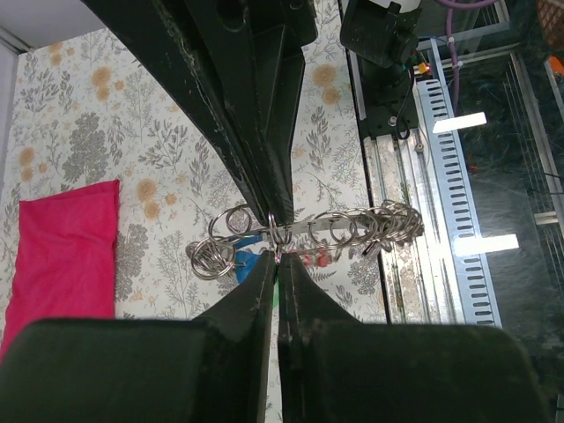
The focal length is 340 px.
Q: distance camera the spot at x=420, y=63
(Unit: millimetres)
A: 520 mm
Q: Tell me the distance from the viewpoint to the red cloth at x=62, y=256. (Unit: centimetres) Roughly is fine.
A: 59 cm
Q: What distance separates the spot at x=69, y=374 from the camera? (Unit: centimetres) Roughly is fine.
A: 3 cm
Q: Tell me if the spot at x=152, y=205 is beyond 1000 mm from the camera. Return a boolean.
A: False
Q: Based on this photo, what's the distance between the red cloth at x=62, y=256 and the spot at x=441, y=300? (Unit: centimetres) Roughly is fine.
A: 60 cm
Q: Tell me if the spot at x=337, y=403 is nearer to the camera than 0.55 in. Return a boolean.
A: False
